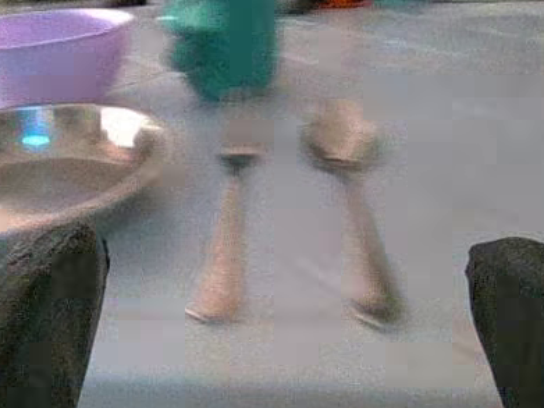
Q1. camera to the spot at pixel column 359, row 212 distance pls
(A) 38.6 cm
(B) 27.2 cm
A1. (B) 27.2 cm

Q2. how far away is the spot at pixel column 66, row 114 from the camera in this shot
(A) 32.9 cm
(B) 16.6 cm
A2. (A) 32.9 cm

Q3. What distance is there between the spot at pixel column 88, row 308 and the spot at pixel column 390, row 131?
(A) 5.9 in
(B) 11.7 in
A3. (B) 11.7 in

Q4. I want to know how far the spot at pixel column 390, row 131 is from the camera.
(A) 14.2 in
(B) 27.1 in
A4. (A) 14.2 in

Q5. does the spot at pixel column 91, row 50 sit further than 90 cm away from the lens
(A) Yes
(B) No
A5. (B) No

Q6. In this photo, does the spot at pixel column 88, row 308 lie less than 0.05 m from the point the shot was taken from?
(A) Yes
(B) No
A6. (B) No

